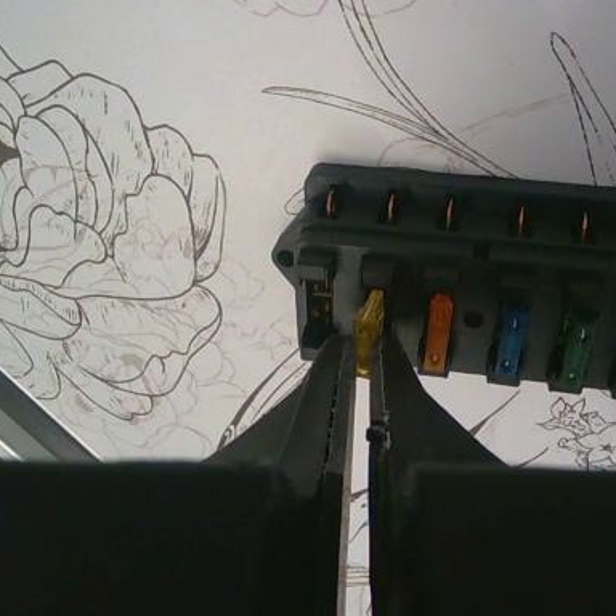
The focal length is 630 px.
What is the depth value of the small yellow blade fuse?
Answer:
The camera is 0.142 m from the small yellow blade fuse.
